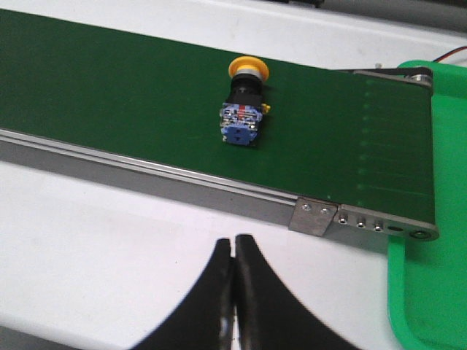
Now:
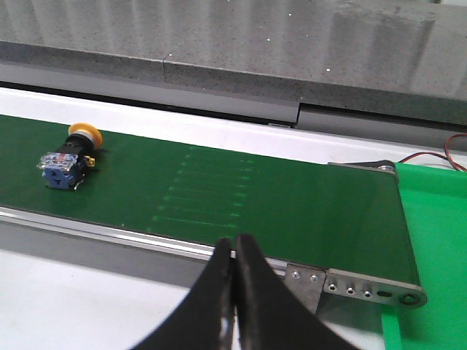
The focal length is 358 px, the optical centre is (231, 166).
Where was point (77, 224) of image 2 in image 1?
[78, 148]
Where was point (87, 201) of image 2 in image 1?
[86, 122]
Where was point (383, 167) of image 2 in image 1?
[418, 76]
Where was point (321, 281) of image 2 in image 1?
[331, 214]
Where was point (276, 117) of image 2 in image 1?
out of view
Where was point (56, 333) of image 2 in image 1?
[75, 247]
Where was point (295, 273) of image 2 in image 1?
[306, 206]
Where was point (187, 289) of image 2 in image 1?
[197, 206]
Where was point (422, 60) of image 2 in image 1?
out of view
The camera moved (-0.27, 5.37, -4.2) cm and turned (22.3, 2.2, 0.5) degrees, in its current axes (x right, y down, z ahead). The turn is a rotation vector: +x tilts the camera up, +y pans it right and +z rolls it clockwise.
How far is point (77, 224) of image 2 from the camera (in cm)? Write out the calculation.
Match in image 1: (78, 148)
Lens distortion: small
Corrected for the turn = (78, 148) rotated by (-22.3, -2.2, -0.5) degrees = (52, 295)
Parallax in y = 295 − 224 = 71 px
Pixels from centre = 295 − 166 = 129 px
Depth = (focal length × move down − pixels from centre × move ahead) / parallax = (358 × 5.37 − 129 × (-4.2)) / 71 = (1922.46 − (-541.8)) / 71 = 2464.26 / 71 = 34.7 cm
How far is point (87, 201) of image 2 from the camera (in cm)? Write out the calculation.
Match in image 1: (86, 122)
Lens distortion: small
Corrected for the turn = (86, 122) rotated by (-22.3, -2.2, -0.5) degrees = (65, 266)
Parallax in y = 266 − 201 = 65 px
Pixels from centre = 266 − 166 = 100 px
Depth = (focal length × move down − pixels from centre × move ahead) / parallax = (358 × 5.37 − 100 × (-4.2)) / 65 = (1922.46 − (-420)) / 65 = 2342.46 / 65 = 36.0 cm
